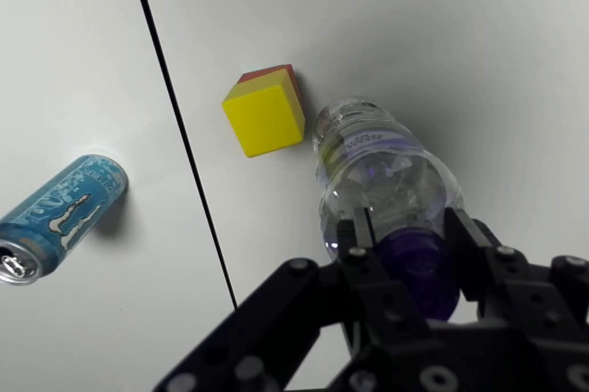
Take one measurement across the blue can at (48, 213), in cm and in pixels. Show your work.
Physical size ≈ 6.5 cm
Endpoints: (32, 194), (74, 246)
Apparent size = √((74 - 32)² + (246 - 194)²) = 67 px
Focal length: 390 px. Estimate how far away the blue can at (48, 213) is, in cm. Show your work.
Depth = focal length × physical size / apparent size = 390 × 6.5 / 67 = 37.8 cm
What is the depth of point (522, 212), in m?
0.532
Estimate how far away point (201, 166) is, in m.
0.489
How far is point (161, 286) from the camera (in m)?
0.597
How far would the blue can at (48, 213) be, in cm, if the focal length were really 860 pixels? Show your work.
Depth = focal length × physical size / apparent size = 860 × 6.5 / 67 = 83.4 cm
